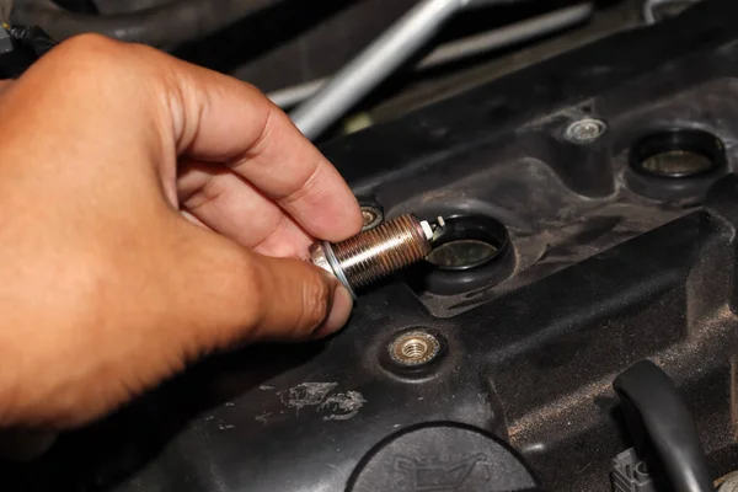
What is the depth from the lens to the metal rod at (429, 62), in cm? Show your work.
Edges: (274, 103), (589, 10)
Physical size parallel to the image plane ~ 13.7 cm
Apparent size = sqrt((589 - 274)**2 + (103 - 10)**2) = 328 px
Focal length ~ 1580 px
Depth = focal length * physical size / apparent size = 1580 * 13.7 / 328 = 66.0 cm
